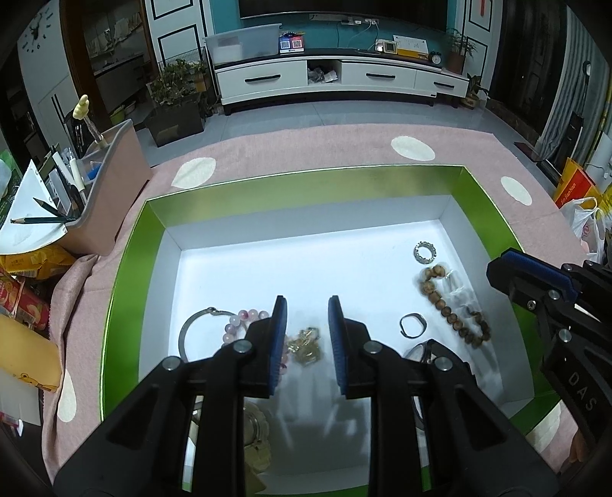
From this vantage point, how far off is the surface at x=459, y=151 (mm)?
314 mm

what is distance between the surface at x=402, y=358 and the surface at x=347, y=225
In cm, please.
15.3 cm

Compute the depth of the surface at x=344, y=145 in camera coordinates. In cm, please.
31.3 cm

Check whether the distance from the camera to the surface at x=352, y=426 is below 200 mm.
yes

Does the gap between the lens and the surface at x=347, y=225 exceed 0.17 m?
yes

